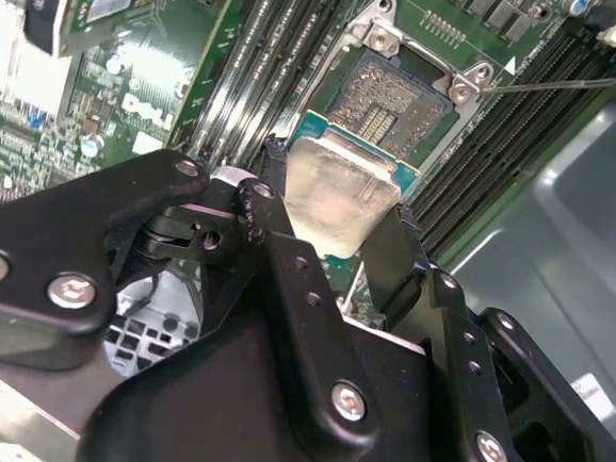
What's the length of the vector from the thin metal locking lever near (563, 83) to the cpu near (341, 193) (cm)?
roughly 12.8cm
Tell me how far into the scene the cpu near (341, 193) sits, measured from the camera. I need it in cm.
roughly 14.6cm
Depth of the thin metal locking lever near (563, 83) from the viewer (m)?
roughly 0.192m
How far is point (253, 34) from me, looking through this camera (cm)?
roughly 18.2cm
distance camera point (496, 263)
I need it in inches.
roughly 9.0in
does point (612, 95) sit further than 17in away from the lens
nope
